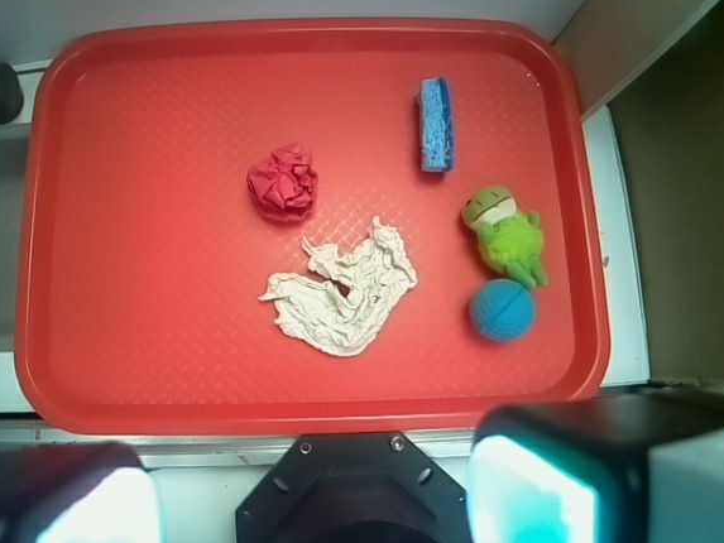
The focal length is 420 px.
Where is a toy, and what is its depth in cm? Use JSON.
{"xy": [507, 234], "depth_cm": 27.0}
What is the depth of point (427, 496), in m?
0.259
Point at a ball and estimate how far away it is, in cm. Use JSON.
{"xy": [502, 308], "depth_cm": 26.0}
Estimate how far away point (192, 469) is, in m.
0.284
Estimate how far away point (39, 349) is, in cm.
28.2
